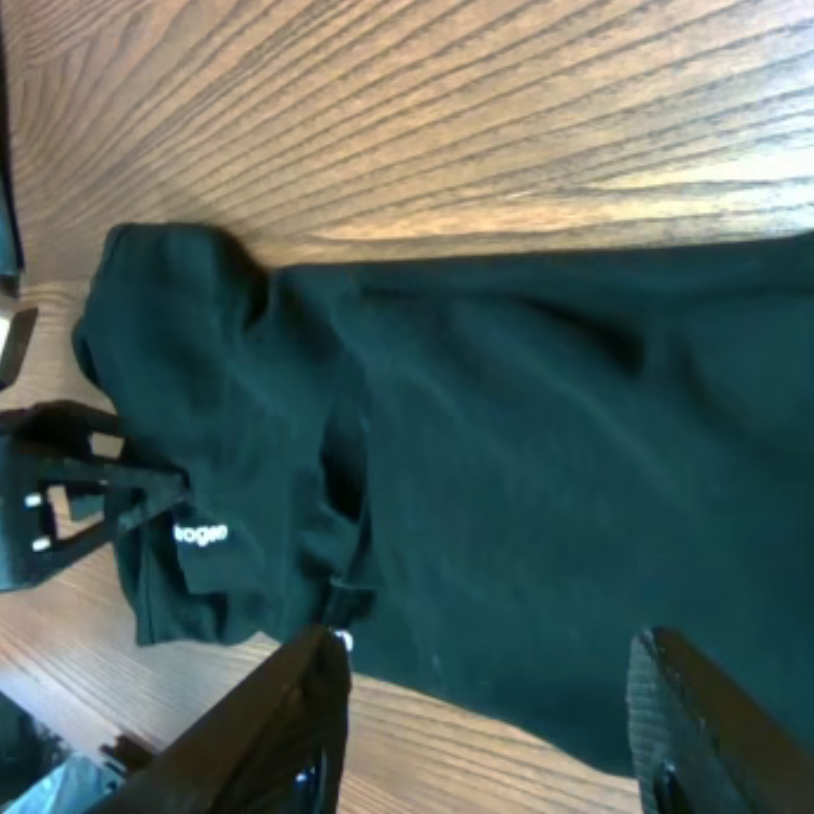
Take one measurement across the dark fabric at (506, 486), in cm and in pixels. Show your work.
Physical size ≈ 17.9 cm
Opposite edges: (505, 719), (507, 257)
Size in pixels = √((507 - 505)² + (719 - 257)²) = 462 px
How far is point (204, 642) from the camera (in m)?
0.454
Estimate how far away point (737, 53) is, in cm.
20.3
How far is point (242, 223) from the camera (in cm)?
35.9
